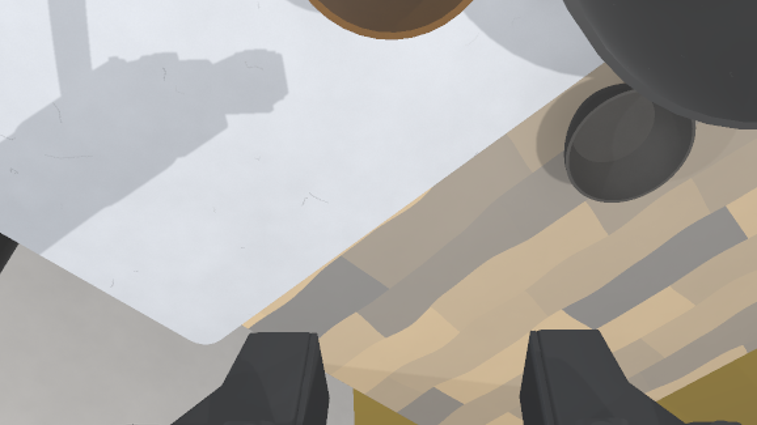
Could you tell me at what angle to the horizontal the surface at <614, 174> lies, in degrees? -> 65 degrees
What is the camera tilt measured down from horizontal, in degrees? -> 54 degrees
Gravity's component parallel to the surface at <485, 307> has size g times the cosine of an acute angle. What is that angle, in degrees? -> 90 degrees
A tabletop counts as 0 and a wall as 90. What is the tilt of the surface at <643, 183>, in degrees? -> 75 degrees
